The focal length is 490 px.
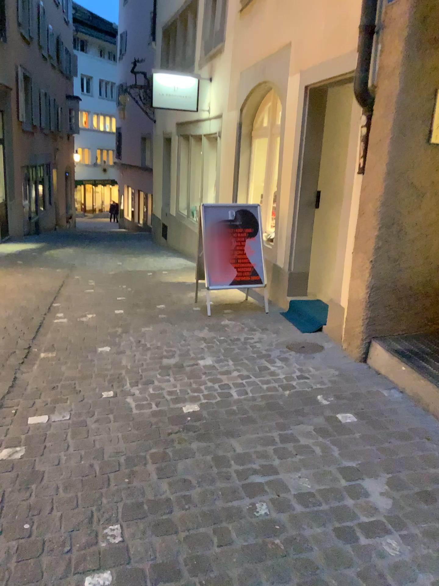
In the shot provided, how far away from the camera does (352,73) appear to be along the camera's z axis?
3564 millimetres

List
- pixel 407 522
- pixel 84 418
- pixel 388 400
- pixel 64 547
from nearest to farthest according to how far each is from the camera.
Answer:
pixel 64 547 < pixel 407 522 < pixel 84 418 < pixel 388 400

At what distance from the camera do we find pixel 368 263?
10.8 ft

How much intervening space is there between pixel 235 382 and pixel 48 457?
1275mm

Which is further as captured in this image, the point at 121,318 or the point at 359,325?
the point at 121,318

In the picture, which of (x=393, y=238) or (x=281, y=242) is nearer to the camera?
(x=393, y=238)

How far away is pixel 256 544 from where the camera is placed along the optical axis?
1.77 meters

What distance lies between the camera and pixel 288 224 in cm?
479

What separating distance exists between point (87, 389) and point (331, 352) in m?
1.81

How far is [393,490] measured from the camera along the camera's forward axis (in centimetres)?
209

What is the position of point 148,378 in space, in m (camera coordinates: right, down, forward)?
(-0.46, 0.60, 3.21)

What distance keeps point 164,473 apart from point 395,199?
7.52 ft

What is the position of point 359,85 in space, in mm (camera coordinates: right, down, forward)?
(942, -1353, 3258)

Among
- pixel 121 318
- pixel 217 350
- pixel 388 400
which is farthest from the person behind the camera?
pixel 121 318

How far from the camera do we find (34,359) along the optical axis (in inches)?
139

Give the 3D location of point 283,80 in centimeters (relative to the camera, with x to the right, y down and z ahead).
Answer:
(64, -204, 481)

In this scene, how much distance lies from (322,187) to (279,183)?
45 centimetres

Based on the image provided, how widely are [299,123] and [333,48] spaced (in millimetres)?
823

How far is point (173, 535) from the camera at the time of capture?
1.81m

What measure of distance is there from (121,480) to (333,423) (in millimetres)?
1178

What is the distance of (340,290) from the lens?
3.82m

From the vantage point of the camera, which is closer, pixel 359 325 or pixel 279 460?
pixel 279 460

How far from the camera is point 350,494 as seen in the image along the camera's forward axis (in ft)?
6.76
